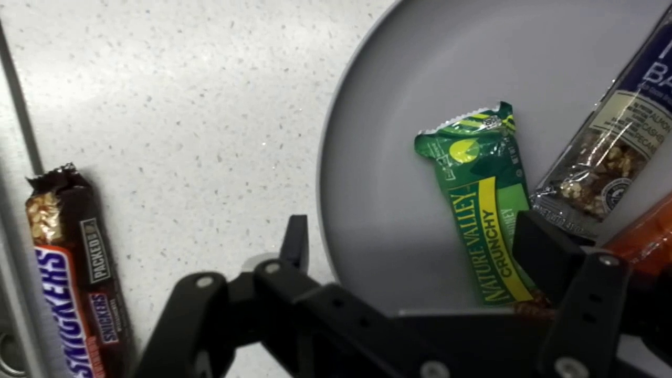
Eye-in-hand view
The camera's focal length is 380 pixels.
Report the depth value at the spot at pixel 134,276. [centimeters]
About 23.5 centimeters from the camera.
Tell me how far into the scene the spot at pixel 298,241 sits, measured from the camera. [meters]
Around 0.134 meters.
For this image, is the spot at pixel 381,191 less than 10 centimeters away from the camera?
No
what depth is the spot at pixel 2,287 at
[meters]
0.242 meters, roughly.
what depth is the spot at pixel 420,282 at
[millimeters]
Close to 225 millimeters.
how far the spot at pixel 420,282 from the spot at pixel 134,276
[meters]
Approximately 0.173 meters.
